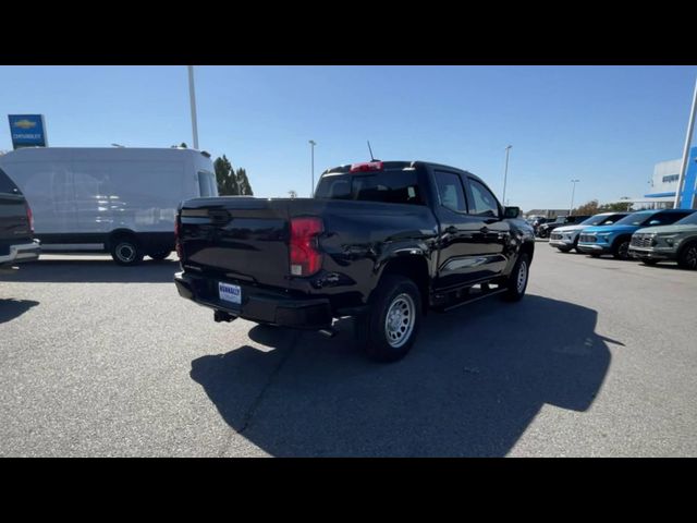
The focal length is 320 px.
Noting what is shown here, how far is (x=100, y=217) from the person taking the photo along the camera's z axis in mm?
8555

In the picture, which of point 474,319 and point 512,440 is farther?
point 474,319

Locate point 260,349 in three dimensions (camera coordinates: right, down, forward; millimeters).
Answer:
(-1023, 1023, 3748)

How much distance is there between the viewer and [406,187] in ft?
13.0

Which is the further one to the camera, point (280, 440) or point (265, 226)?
point (265, 226)

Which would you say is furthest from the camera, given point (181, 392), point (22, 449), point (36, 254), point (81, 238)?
point (81, 238)

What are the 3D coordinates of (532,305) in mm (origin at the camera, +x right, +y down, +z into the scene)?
(3364, 809, 5887)

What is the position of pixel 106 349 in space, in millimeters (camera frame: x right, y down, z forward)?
(-2750, 995, 3645)

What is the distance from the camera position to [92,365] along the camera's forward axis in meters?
3.26

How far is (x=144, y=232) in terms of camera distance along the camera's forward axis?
340 inches

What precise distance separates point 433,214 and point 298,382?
2.41 metres

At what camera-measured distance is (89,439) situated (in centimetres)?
216

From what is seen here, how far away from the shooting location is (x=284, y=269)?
2.71m

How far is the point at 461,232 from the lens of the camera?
426 cm

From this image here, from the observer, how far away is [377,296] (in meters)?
3.21

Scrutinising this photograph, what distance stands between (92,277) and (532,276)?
11.3 meters

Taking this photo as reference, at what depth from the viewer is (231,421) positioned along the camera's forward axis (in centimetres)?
239

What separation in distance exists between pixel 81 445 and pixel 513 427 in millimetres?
2979

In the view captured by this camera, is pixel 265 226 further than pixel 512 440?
Yes

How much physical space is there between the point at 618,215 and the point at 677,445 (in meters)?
16.0

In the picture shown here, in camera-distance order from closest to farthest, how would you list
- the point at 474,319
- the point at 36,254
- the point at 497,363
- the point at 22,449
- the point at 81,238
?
the point at 22,449 < the point at 497,363 < the point at 474,319 < the point at 36,254 < the point at 81,238

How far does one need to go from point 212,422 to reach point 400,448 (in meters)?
1.37

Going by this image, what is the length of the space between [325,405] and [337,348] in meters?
1.24
